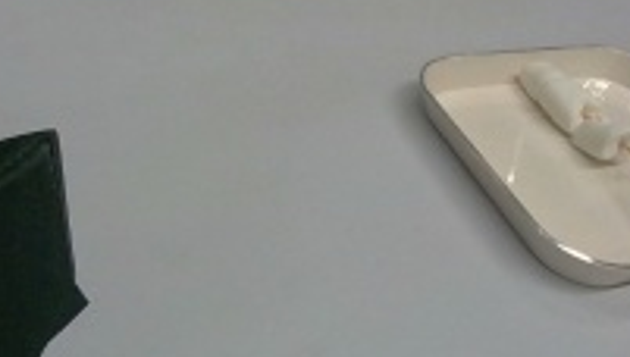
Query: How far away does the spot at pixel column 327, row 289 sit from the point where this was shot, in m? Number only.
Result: 0.250
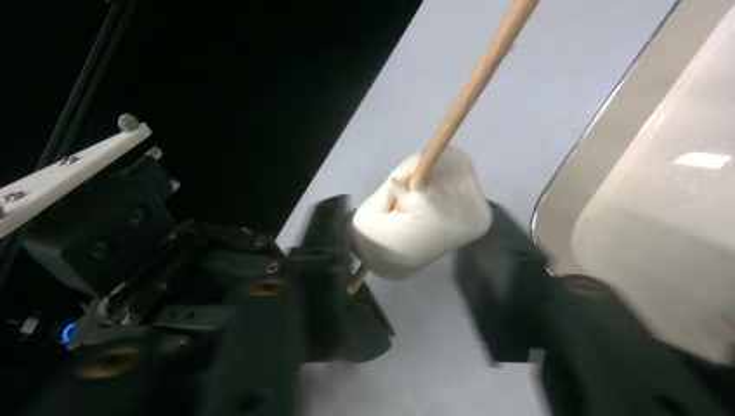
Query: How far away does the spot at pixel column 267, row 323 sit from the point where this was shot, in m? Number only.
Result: 0.057
